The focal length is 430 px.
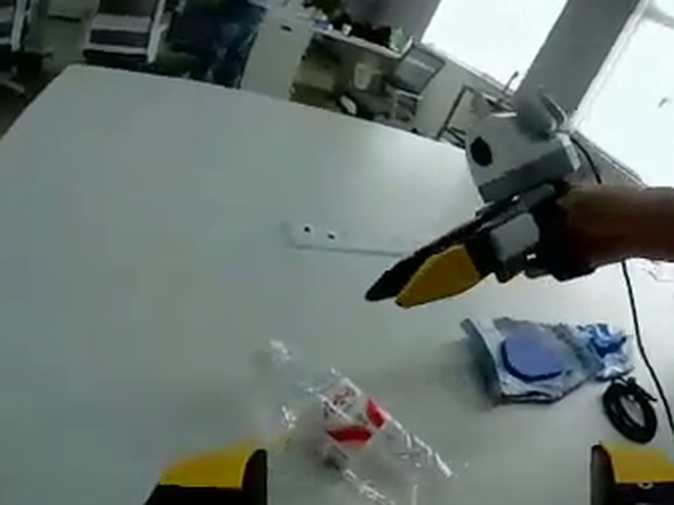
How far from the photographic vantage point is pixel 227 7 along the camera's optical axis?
226.8 centimetres

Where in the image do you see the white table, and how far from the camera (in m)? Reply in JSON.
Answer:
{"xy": [77, 251], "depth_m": 0.381}

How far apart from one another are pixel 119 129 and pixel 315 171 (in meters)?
0.356

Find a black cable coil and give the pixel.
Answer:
(632, 409)

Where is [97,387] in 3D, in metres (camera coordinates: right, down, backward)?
(-0.192, 0.099, -0.279)

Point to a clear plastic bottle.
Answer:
(346, 421)

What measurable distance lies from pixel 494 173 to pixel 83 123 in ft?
2.096

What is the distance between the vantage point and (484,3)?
3523 millimetres

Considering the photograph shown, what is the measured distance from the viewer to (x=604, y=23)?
91.24 inches

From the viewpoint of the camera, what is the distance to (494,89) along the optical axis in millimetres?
3331

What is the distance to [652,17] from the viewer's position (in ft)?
6.558

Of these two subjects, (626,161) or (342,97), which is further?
(342,97)

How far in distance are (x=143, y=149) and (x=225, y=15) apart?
2198 millimetres

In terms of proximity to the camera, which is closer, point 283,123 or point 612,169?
point 283,123

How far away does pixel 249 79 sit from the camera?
2943 millimetres

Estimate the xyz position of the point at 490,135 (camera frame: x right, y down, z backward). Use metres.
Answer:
(0.113, -0.090, -0.295)

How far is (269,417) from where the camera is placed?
1.043 feet

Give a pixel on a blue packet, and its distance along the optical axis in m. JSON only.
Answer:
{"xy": [538, 357], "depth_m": 0.484}

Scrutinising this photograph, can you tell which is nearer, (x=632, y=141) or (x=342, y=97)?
(x=632, y=141)

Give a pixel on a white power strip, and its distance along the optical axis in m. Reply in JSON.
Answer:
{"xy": [338, 245], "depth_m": 0.560}

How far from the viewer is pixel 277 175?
2.187 ft

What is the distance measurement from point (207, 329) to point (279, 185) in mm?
320
